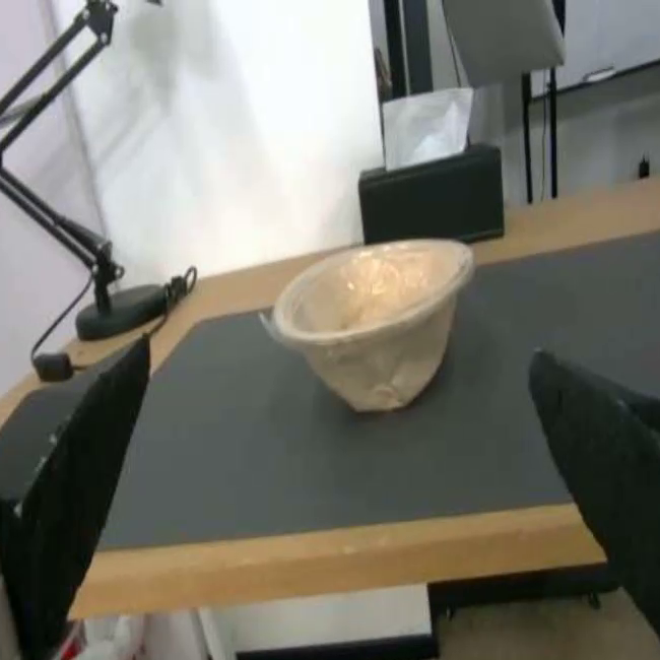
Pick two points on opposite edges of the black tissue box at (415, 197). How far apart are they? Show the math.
Real span ≈ 19.3 cm
Opposite edges: (361, 202), (501, 191)
Apparent span = √((501 - 361)² + (202 - 191)²) = 140 px
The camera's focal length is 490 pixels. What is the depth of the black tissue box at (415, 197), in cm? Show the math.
Depth = focal length · real span / apparent span = 490 · 19.3 / 140 = 67.5 cm
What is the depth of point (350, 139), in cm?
82.7
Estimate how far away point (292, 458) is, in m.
0.365
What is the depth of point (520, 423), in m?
0.330
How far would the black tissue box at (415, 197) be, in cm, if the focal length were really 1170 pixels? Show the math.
Depth = focal length · real span / apparent span = 1170 · 19.3 / 140 = 161.3 cm
